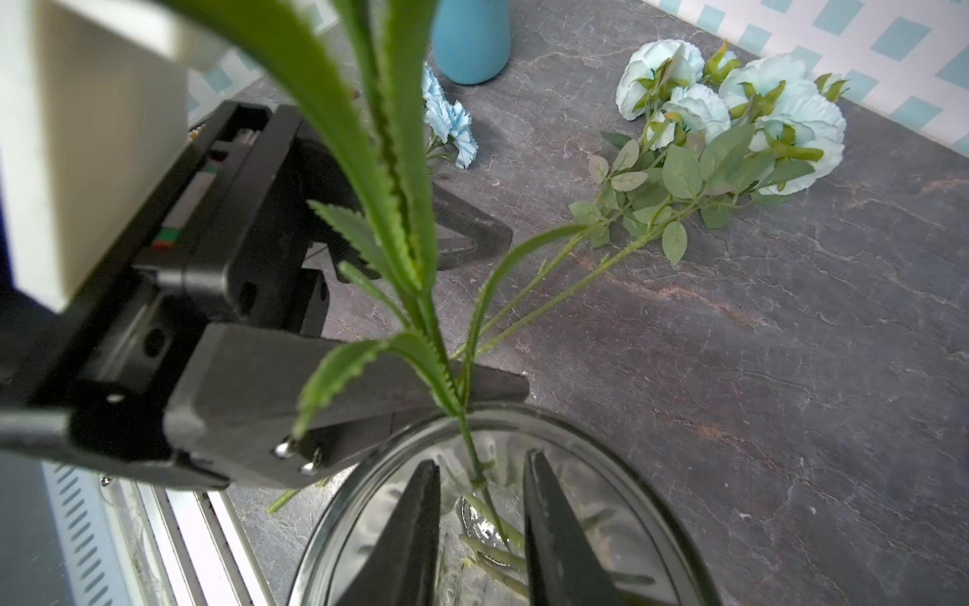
The left-right offset of the green stem at <691, 207> with respect to the end effector is 184mm to the right.
Seen from the hand camera, aiming at the green stem at <691, 207> calls for a shift up.
To be level with the green stem at <691, 207>, the gripper must still advance 233mm.
